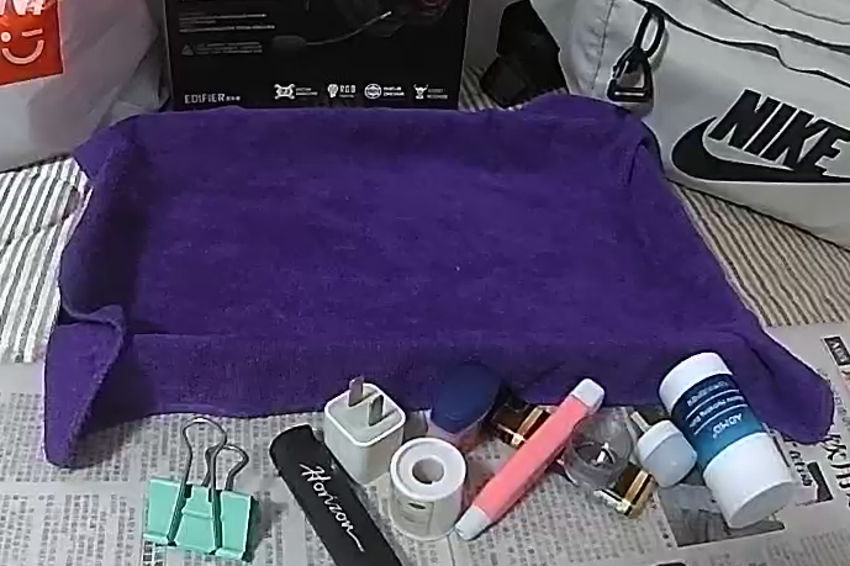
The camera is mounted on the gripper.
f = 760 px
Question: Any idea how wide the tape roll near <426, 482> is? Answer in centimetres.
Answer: Roughly 2.9 centimetres

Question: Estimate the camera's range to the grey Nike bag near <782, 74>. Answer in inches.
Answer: Roughly 15.4 inches

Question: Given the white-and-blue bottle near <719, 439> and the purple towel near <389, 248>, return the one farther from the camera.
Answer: The purple towel

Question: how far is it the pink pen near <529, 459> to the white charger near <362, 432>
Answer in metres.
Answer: Roughly 0.069 metres

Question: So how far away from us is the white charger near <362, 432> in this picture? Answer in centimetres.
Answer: Roughly 29.8 centimetres

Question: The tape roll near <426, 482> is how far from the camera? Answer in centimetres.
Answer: Roughly 29.2 centimetres

